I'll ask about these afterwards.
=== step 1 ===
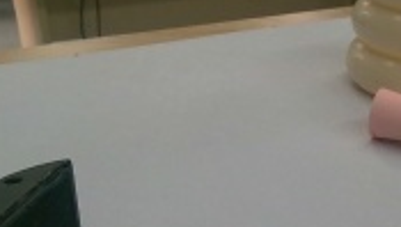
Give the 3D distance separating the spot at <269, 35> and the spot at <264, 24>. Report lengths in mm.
99 mm
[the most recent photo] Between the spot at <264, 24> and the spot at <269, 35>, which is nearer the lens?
the spot at <269, 35>
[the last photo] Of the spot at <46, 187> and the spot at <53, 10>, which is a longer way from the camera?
the spot at <53, 10>
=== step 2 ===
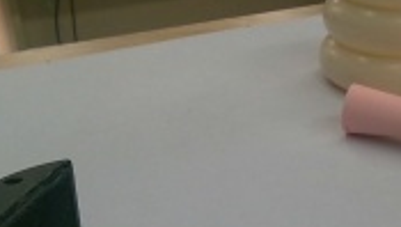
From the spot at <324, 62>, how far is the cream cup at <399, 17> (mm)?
69 mm
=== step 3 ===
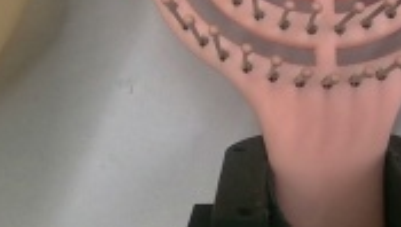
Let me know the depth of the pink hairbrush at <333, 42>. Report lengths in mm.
84 mm
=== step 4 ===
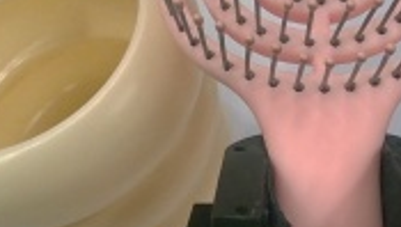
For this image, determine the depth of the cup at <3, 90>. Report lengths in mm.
194 mm
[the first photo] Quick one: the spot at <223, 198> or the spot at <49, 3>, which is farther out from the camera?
the spot at <49, 3>
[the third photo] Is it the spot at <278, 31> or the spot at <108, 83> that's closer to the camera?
the spot at <278, 31>
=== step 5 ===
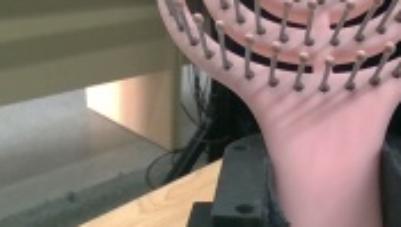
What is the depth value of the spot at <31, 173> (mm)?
1807 mm
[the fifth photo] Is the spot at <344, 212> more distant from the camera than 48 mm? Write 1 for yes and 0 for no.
1
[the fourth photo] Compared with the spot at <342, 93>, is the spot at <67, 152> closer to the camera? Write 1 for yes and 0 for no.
0
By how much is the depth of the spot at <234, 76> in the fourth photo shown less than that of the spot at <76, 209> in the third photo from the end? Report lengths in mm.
30 mm
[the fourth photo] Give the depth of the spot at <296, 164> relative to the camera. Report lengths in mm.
89 mm
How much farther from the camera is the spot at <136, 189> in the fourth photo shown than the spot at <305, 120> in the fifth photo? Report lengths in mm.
61 mm
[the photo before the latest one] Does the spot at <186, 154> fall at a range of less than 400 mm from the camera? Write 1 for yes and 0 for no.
1
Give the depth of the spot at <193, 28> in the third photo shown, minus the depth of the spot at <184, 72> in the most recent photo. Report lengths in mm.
-1756 mm
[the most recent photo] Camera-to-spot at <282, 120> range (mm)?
90 mm
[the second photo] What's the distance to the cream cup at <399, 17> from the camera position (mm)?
320 mm
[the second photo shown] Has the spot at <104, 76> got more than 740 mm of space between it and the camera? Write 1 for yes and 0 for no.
0
